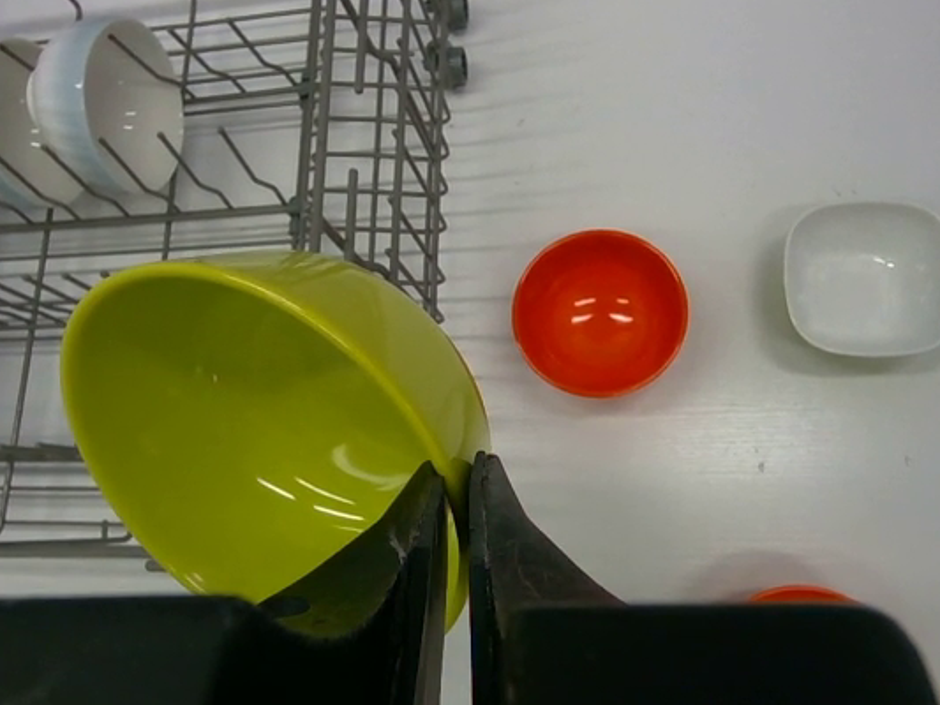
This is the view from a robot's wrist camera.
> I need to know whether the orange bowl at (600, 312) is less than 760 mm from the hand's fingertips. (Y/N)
Y.
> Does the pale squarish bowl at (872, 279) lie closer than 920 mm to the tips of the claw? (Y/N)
Y.
